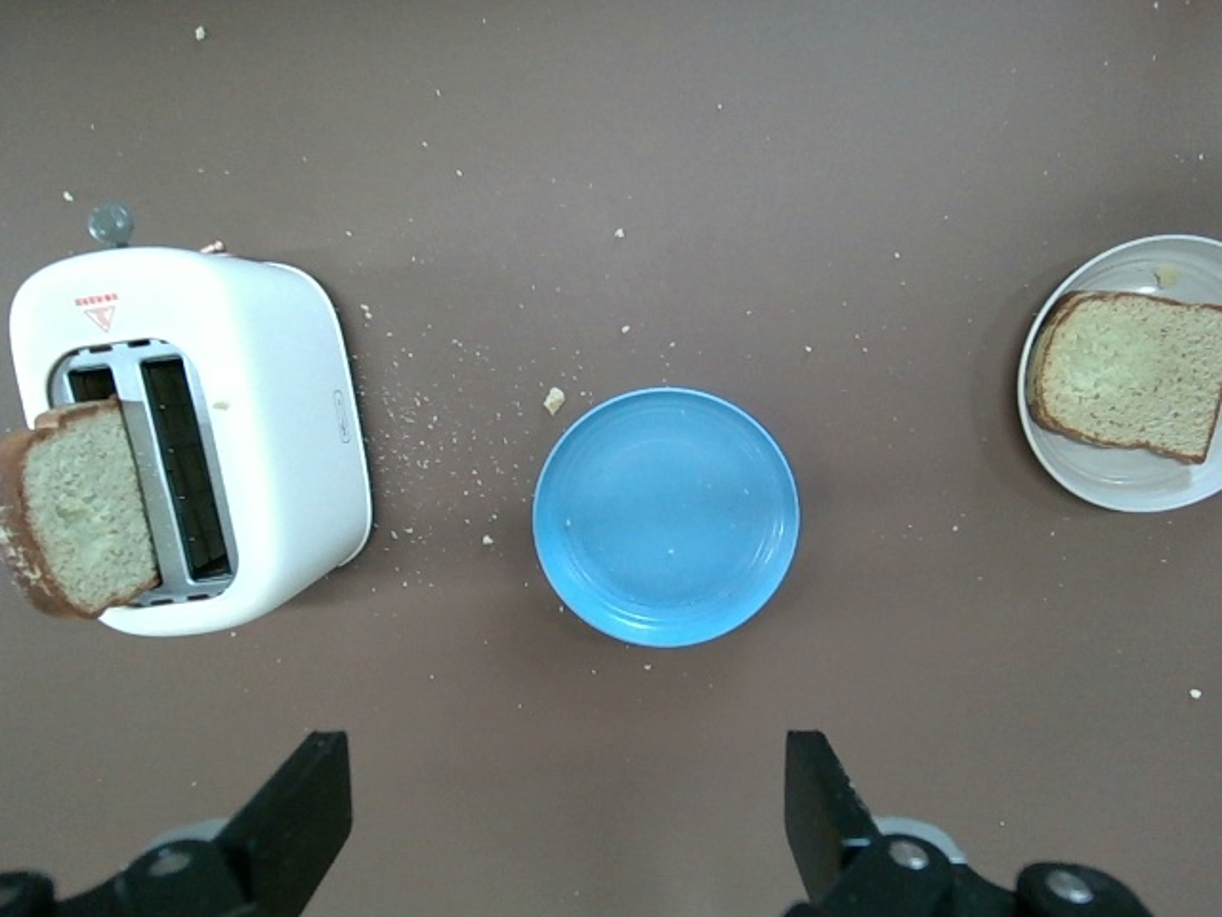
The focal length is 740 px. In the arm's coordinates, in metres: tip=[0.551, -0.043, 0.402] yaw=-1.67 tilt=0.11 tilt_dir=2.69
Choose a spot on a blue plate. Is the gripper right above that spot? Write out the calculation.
Blue plate: at (669, 495)
Spot straight below the gripper: (623, 448)
Offset right in the image ≈ 0.034 m
Offset up in the image ≈ -0.037 m
Image right, in the arm's axes = (cos(yaw), sin(yaw)) = (cos(-1.67), sin(-1.67)) = (-0.099, -0.995)
Image up, in the arm's axes = (-sin(yaw), cos(yaw)) = (0.995, -0.099)
Move = offset right · image right + offset up · image up = 0.034 · (-0.099, -0.995) + (-0.037) · (0.995, -0.099) = (-0.040, -0.030) m
Target = tip + move = (0.551, -0.043) + (-0.040, -0.030) = (0.511, -0.073) m
Length of the move = √((-0.040)² + (-0.030)²) = 0.050 m
Lined up (within 0.02 m)? 0.050 ≥ 0.02, so no
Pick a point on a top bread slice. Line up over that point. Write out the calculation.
Top bread slice: at (73, 524)
Spot straight below the gripper: (623, 448)
Offset right in the image ≈ -0.272 m
Offset up in the image ≈ -0.001 m
Image right, in the arm's axes = (cos(yaw), sin(yaw)) = (cos(-1.67), sin(-1.67)) = (-0.099, -0.995)
Image up, in the arm's axes = (-sin(yaw), cos(yaw)) = (0.995, -0.099)
Move = offset right · image right + offset up · image up = -0.272 · (-0.099, -0.995) + (-0.001) · (0.995, -0.099) = (0.026, 0.271) m
Target = tip + move = (0.551, -0.043) + (0.026, 0.271) = (0.577, 0.228) m
Length of the move = √(0.026² + 0.271²) = 0.272 m
Lined up to begin with (within 0.02 m)? 0.272 ≥ 0.02, so no
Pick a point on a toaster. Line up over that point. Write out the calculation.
Toaster: at (218, 352)
Spot straight below the gripper: (623, 448)
Offset right in the image ≈ -0.215 m
Offset up in the image ≈ 0.082 m
Image right, in the arm's axes = (cos(yaw), sin(yaw)) = (cos(-1.67), sin(-1.67)) = (-0.099, -0.995)
Image up, in the arm's axes = (-sin(yaw), cos(yaw)) = (0.995, -0.099)
Move = offset right · image right + offset up · image up = -0.215 · (-0.099, -0.995) + 0.082 · (0.995, -0.099) = (0.103, 0.206) m
Target = tip + move = (0.551, -0.043) + (0.103, 0.206) = (0.654, 0.163) m
Length of the move = √(0.103² + 0.206²) = 0.230 m
Lined up to begin with (within 0.02 m)? 0.230 ≥ 0.02, so no
